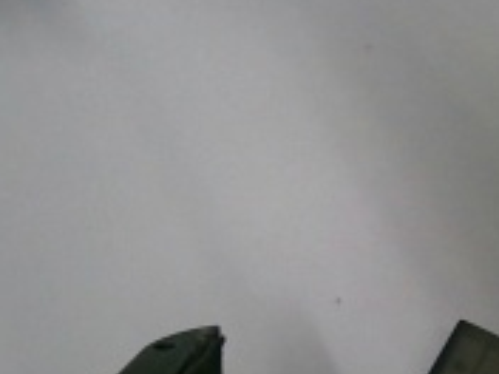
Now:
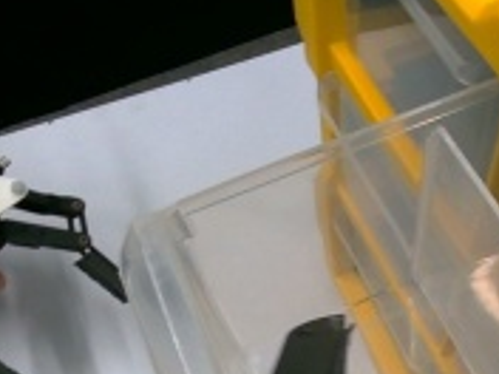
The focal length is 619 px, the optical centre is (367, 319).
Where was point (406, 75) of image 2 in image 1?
out of view
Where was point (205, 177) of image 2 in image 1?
out of view
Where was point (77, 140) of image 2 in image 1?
out of view
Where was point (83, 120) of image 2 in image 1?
out of view
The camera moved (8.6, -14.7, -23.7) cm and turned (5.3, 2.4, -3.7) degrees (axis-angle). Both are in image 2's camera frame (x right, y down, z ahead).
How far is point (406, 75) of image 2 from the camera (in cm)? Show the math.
In image 1: out of view, so can't triangulate
Depth by eye: about 23.1 cm
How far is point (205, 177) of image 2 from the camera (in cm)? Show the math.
In image 1: out of view, so can't triangulate
Depth by eye: about 51.6 cm
